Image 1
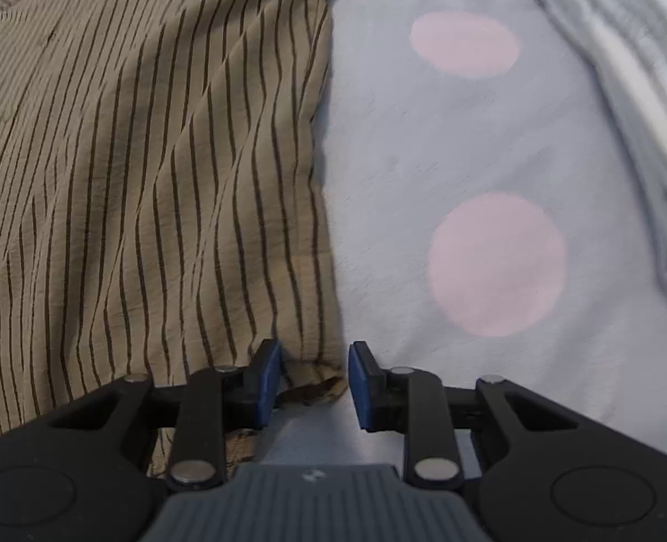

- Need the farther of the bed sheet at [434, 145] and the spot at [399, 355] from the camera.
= bed sheet at [434, 145]
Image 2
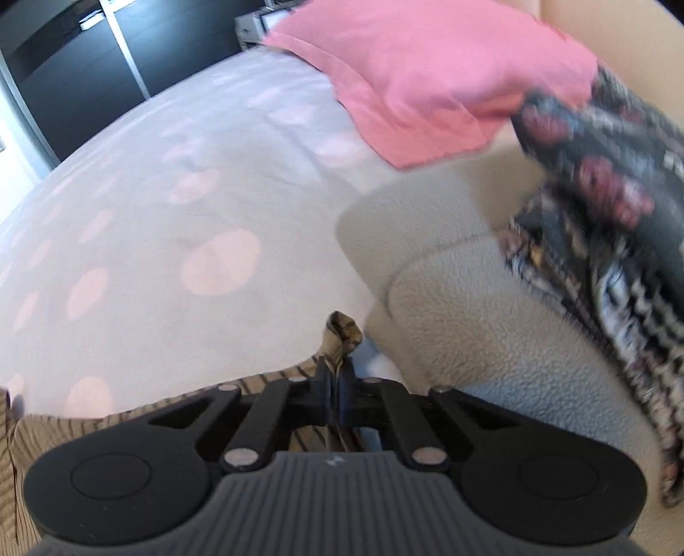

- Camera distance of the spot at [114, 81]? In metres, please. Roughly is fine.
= 1.17
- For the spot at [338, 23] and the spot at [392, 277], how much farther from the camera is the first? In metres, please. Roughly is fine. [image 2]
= 0.28
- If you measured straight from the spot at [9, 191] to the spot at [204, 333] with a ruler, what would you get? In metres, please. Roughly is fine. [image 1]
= 0.19
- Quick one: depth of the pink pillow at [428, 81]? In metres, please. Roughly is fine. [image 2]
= 0.28
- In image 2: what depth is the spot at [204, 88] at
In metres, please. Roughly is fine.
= 0.62
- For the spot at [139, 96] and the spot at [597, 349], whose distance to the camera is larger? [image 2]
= spot at [139, 96]
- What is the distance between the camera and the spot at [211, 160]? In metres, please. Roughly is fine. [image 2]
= 0.34
